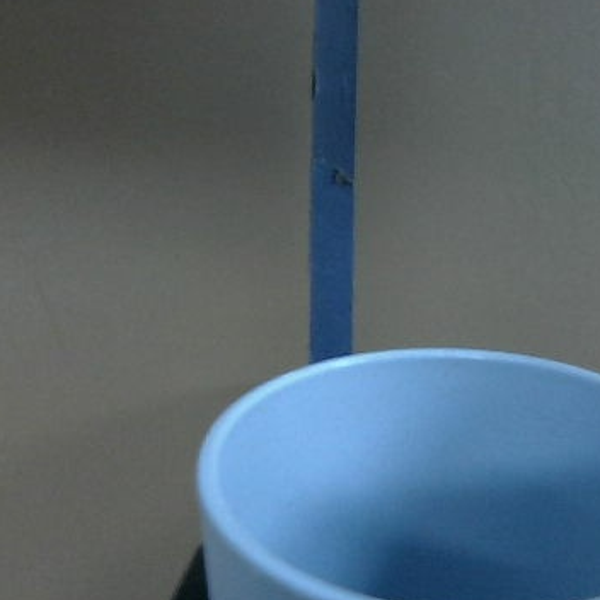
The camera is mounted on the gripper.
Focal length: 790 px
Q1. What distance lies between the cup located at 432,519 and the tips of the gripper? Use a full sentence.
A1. The gap between the jaw tips and the cup located at 432,519 is about 2.0 cm.

